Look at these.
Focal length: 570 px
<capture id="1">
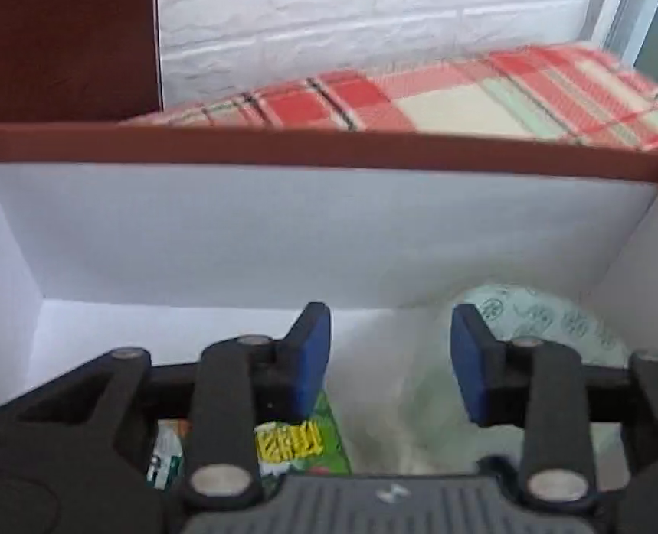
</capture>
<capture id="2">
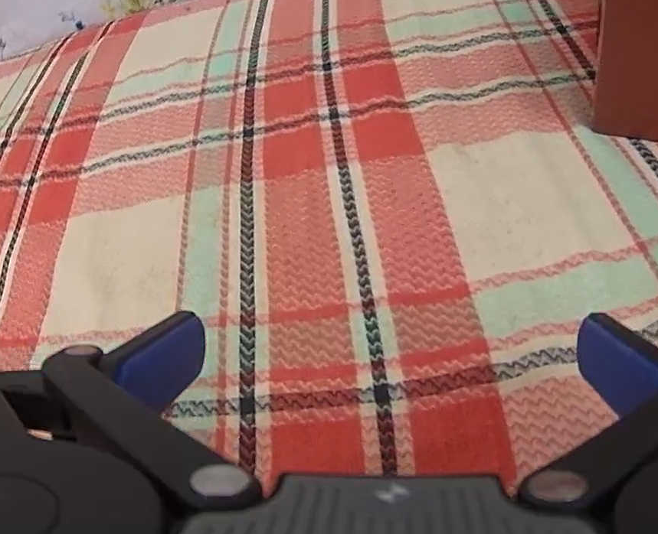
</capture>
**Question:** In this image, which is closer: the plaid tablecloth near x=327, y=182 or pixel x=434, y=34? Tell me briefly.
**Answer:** Going with the plaid tablecloth near x=327, y=182.

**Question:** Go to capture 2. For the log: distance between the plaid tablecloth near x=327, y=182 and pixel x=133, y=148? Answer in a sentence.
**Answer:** The distance is about 13 cm.

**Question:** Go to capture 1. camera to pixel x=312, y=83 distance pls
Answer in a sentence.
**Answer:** Pixel x=312, y=83 sits about 38 cm away.

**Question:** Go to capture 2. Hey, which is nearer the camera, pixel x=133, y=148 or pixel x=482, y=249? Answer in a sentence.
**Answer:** The nearer one is pixel x=482, y=249.

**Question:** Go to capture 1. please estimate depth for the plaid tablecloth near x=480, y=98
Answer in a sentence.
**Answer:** Its depth is about 39 cm.

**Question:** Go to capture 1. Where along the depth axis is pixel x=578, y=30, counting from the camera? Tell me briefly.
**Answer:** Approximately 54 cm.

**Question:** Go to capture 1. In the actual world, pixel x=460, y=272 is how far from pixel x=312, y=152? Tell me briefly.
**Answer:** Somewhere around 9 cm.

